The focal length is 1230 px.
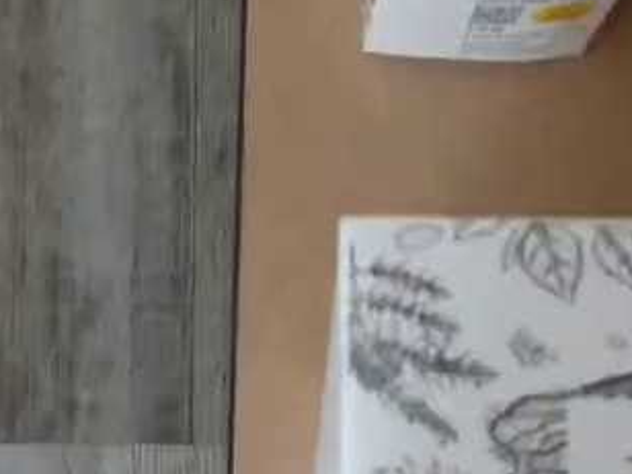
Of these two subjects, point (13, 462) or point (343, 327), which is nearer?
point (343, 327)

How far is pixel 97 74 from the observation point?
16.23 inches

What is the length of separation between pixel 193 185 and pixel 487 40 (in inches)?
4.88

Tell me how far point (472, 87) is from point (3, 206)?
0.161 metres

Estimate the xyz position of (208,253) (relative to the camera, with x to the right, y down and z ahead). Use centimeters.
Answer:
(-3.5, 0.5, 40.0)

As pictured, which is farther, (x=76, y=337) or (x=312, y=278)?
(x=76, y=337)

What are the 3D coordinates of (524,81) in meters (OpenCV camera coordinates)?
(0.055, -0.041, 0.336)

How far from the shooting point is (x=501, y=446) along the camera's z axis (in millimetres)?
133

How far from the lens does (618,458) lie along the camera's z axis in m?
0.132

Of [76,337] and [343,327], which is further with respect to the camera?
[76,337]

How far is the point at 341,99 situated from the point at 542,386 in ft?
0.680

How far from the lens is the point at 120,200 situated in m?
0.403

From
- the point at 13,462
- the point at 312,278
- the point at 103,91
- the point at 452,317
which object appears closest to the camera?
the point at 452,317

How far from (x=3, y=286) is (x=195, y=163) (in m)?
0.074

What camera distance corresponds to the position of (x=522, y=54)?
0.329 metres

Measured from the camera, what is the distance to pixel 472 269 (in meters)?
0.139

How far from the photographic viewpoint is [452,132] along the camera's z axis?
33.3 centimetres

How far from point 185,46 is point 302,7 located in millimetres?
85

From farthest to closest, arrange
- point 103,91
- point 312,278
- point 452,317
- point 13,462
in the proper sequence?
point 103,91 → point 13,462 → point 312,278 → point 452,317

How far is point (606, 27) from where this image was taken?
339 millimetres

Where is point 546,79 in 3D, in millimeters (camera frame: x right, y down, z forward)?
(61, -41, 336)

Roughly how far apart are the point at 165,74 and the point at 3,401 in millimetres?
119

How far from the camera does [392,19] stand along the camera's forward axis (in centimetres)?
31.0
